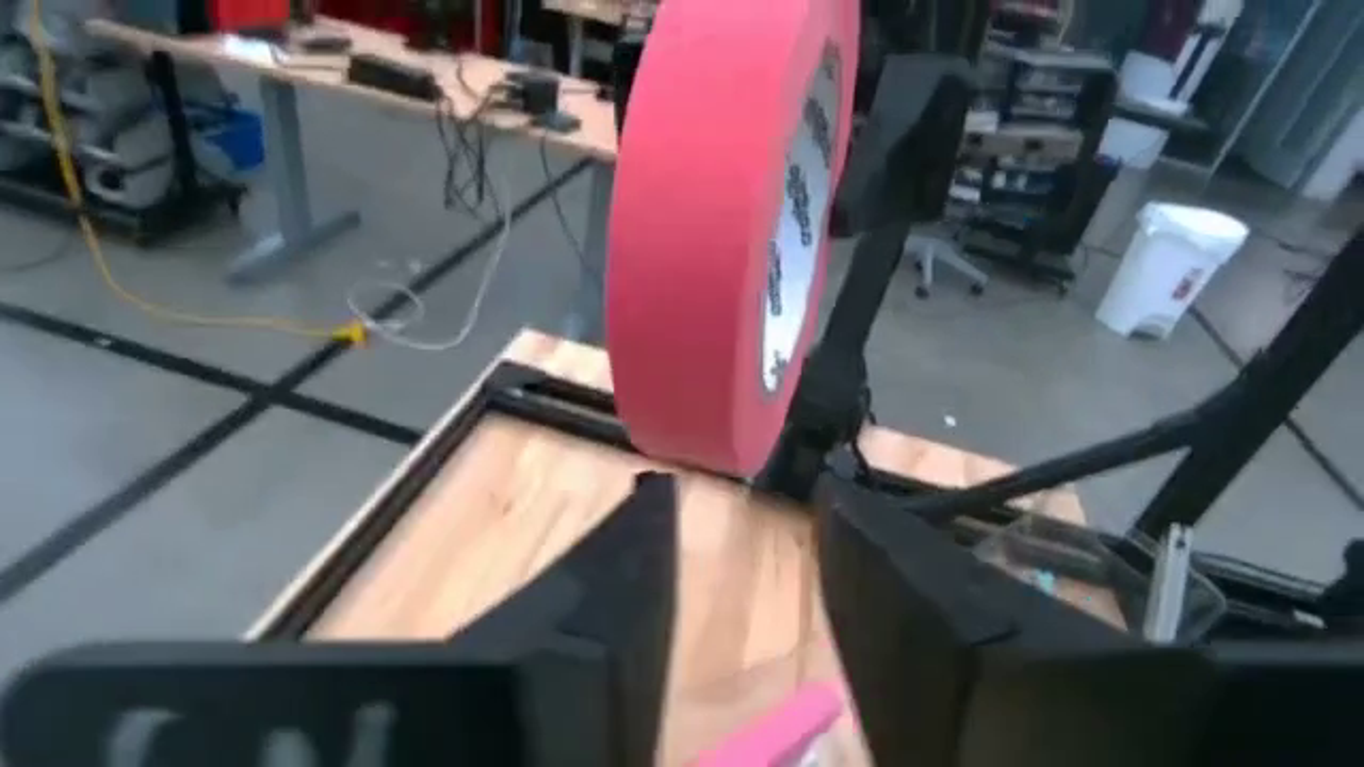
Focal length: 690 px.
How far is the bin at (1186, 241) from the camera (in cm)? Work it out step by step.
Real span ≈ 62.8 cm
Edge pixels: (1146, 333), (1199, 210)
Span in the image = √((1199 - 1146)² + (333 - 210)²) = 134 px
Depth = focal length · real span / span in the image = 690 · 62.8 / 134 = 323.4 cm
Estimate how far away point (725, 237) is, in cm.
11.0
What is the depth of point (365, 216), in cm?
305.4
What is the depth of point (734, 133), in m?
0.108
